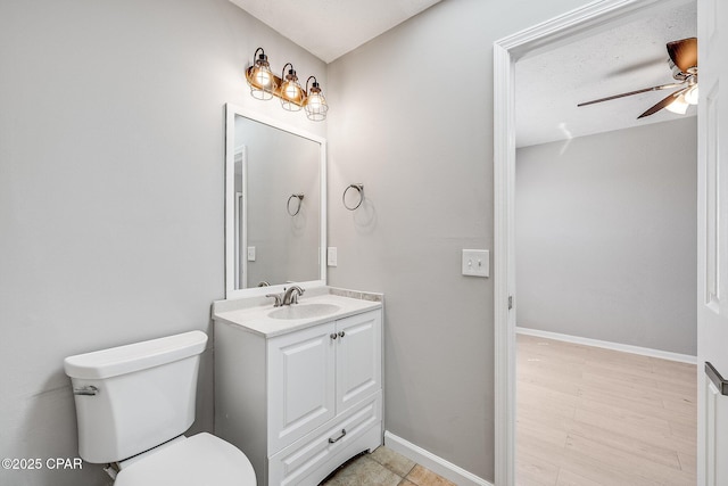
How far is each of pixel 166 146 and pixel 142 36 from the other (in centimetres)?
46

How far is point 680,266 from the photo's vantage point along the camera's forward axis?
3055 millimetres

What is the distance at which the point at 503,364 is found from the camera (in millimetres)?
1371

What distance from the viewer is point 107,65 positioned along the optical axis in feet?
3.96

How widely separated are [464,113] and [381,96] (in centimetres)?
56

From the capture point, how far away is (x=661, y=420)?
2.05 meters

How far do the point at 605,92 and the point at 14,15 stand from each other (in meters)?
3.62

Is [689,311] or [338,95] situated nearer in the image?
[338,95]

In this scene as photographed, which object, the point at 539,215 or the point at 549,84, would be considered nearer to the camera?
the point at 549,84

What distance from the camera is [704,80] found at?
0.88 m

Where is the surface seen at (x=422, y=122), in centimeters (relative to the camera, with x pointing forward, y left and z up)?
(165, -32, 66)

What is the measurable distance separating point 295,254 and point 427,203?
89cm

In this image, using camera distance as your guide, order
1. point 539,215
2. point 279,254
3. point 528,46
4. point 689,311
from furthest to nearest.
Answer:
point 539,215, point 689,311, point 279,254, point 528,46

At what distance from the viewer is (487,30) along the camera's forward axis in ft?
4.72

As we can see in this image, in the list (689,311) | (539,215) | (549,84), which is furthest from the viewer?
(539,215)

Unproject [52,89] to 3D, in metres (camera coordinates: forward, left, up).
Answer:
(1.09, 1.12, 0.55)

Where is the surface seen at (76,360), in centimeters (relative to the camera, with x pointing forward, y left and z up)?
(106, 101, -41)

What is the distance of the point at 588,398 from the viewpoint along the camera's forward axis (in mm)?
2342

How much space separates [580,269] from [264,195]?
3.66 meters

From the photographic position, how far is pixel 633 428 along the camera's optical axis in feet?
6.44

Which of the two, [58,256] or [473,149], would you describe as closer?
[58,256]

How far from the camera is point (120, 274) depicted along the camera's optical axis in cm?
123

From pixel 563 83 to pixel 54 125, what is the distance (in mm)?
3143
